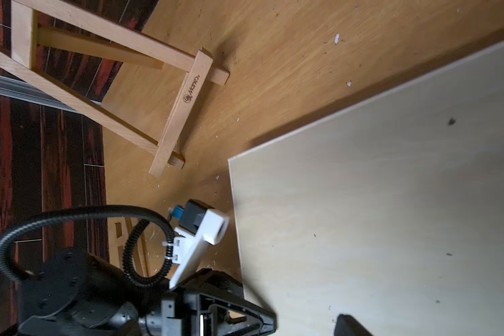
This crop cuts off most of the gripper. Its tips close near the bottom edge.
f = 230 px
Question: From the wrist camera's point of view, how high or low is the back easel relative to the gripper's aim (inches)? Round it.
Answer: Roughly 5 in up.

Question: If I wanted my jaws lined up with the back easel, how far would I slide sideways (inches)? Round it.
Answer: Estimate: 5 in left.

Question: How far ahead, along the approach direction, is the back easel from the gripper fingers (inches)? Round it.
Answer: The back easel: 11 in.

